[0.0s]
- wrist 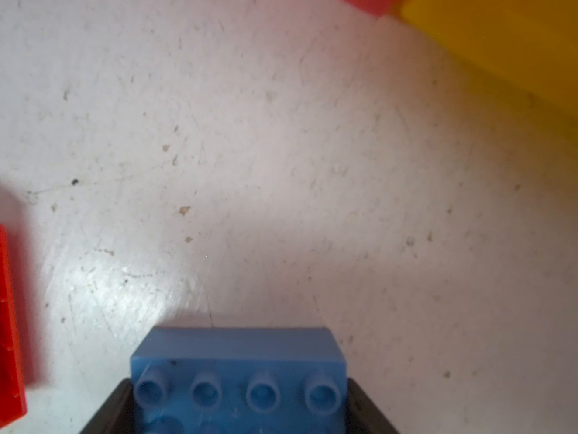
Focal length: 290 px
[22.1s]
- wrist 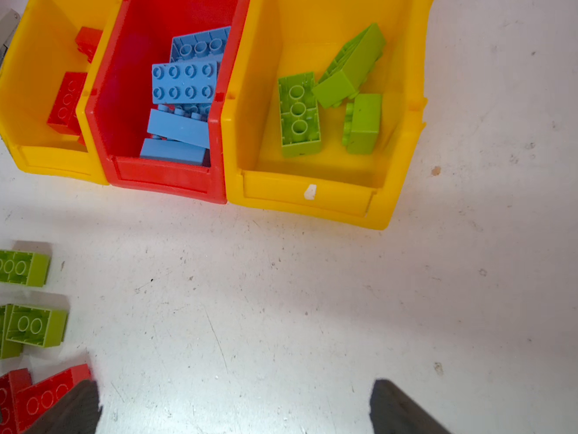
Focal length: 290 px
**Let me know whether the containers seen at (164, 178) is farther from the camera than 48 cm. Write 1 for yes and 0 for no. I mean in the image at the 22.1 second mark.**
0

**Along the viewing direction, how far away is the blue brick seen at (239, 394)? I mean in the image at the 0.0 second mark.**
Approximately 8.2 cm.

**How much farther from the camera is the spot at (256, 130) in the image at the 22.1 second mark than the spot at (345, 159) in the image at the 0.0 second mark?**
15.2 cm.

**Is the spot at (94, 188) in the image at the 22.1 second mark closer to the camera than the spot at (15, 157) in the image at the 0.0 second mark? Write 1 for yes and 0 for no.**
0

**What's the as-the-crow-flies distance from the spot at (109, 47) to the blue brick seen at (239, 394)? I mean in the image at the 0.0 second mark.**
Approximately 11.0 cm.

